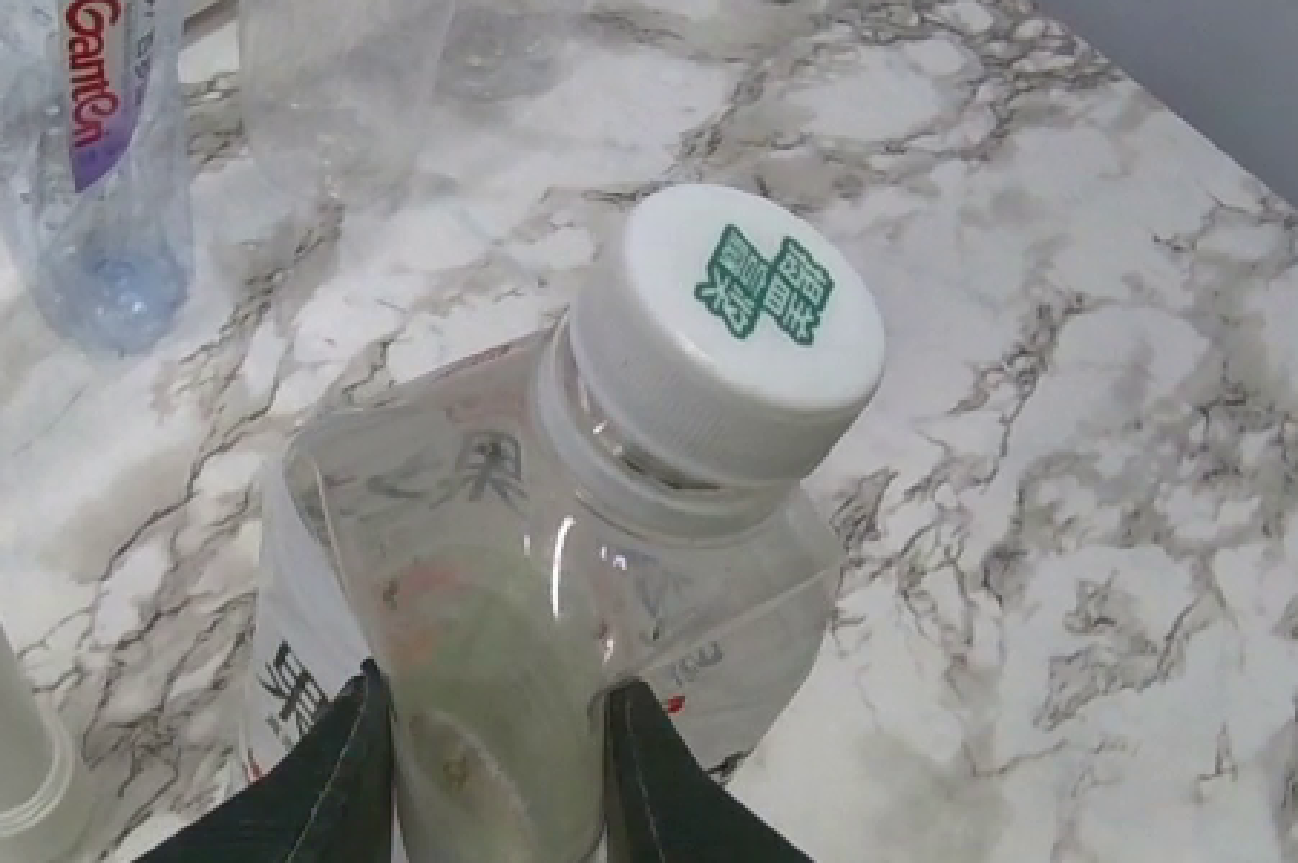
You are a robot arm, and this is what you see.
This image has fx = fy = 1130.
Picture-wise, does getting the white cap at <729, 335> to the bottle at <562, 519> require moving it down or up?
=> down
Is the white cap at <729, 335> too broad to fit between fingers with a 7 cm opening? Return a boolean.
=> false
